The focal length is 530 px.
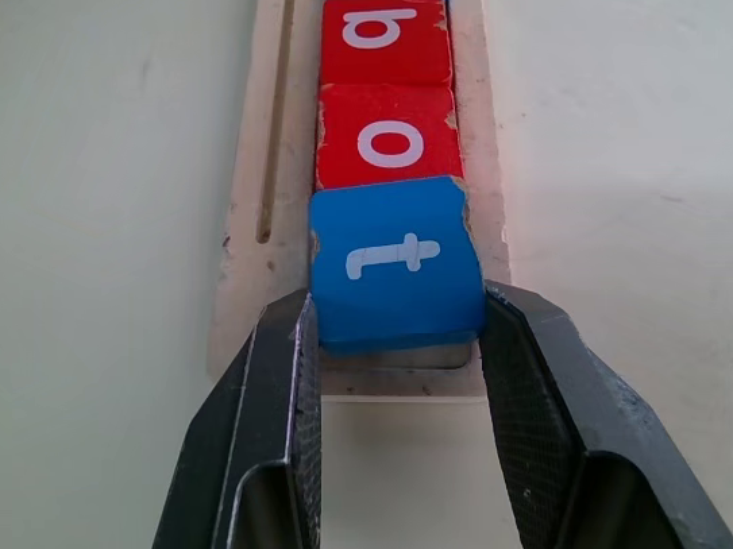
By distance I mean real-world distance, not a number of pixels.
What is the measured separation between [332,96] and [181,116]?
43 mm

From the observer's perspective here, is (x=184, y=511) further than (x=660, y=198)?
No

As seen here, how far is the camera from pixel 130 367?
107 millimetres

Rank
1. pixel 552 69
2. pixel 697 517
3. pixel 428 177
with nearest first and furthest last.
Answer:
pixel 697 517 → pixel 428 177 → pixel 552 69

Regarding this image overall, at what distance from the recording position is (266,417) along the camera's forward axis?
6.3cm

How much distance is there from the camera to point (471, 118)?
12.3 centimetres

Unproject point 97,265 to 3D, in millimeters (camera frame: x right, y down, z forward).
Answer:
(-60, -2, 116)

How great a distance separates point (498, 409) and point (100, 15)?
15.2 centimetres

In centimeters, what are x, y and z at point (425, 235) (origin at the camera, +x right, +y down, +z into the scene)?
(1.1, -0.7, 9.8)

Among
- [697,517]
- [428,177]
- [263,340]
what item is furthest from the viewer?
[428,177]

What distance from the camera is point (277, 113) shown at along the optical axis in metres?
0.126

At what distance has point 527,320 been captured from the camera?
0.078m

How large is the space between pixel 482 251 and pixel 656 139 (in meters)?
0.059

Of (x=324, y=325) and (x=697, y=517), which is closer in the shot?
(x=697, y=517)

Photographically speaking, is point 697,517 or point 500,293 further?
point 500,293

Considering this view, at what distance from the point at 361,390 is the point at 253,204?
0.048 metres

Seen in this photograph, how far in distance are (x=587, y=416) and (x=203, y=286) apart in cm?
8.1

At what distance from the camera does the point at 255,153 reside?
0.122 meters

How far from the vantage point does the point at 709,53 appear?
0.143 meters

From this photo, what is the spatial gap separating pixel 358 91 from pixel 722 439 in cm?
10.2

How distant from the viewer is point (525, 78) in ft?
0.453

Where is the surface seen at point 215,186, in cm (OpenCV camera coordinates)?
(-3.6, -2.1, 12.4)

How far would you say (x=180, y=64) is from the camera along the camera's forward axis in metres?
0.140
